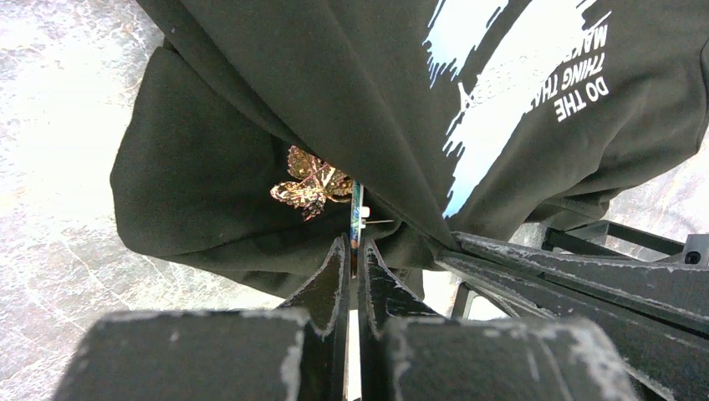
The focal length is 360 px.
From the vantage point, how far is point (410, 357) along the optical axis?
31 millimetres

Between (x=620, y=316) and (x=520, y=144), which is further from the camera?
(x=520, y=144)

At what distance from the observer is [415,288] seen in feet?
0.719

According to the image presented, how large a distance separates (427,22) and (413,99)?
0.035 m

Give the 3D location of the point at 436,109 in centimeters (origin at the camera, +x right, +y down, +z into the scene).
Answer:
(3.7, -4.5, 17.6)

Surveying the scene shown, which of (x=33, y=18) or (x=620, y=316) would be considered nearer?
(x=620, y=316)

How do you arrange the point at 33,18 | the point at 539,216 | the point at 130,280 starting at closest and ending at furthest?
the point at 33,18, the point at 130,280, the point at 539,216

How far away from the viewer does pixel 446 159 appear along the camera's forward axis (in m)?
0.184

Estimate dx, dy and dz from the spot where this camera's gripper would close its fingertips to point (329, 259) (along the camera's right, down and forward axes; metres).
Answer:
(-0.008, 0.000, -0.031)

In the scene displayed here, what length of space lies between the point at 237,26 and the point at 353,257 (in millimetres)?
87

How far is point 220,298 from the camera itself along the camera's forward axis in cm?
17.1

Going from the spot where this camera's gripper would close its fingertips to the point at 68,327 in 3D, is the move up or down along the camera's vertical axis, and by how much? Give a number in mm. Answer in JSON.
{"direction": "down", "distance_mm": 33}

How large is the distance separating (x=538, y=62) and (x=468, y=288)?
0.146 m

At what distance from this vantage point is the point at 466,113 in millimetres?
187

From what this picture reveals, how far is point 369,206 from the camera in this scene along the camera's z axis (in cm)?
15.5

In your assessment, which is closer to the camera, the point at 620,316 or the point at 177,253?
the point at 620,316

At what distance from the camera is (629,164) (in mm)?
276

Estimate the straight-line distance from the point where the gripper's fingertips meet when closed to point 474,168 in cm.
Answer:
8.7

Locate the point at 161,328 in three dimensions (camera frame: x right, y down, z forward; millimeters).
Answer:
(-18, 12, 33)

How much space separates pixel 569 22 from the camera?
21.3 cm

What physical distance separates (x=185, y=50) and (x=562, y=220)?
0.258m

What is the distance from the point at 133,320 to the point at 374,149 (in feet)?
0.379

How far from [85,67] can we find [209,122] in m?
0.044

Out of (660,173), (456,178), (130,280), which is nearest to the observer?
(130,280)

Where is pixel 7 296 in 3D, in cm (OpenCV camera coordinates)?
(-13.1, 3.5, 13.3)

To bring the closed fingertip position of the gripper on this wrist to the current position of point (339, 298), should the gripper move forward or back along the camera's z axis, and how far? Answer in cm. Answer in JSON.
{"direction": "back", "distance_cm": 6.3}

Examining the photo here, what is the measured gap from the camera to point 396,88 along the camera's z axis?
0.522 ft
